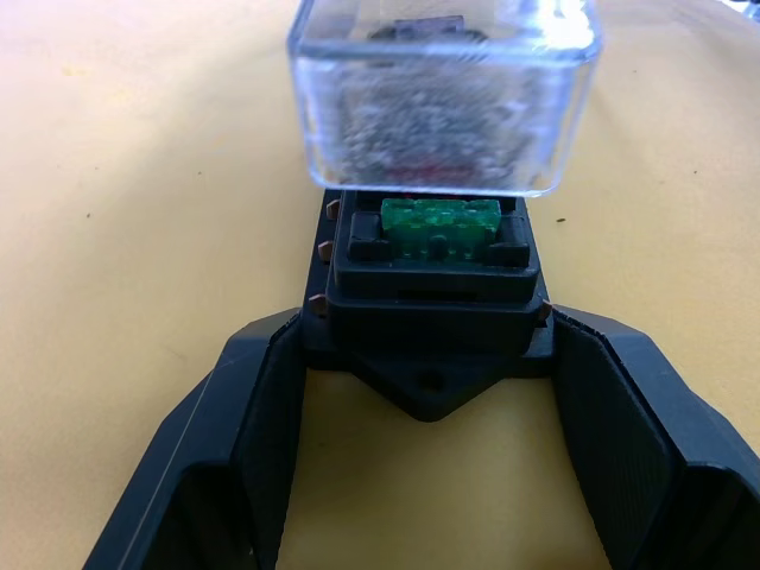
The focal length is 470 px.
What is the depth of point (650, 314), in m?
0.108
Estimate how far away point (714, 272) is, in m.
0.117
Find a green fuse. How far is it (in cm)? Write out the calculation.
Pixel: (442, 232)
Endpoints: (382, 229), (497, 230)
Size in the image = √((497 − 382)² + (230 − 229)²) = 115 px
True size ≈ 2.1 cm
Depth = focal length × true size ÷ size in the image = 470 × 2.1 ÷ 115 = 8.6 cm
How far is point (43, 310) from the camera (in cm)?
11.0
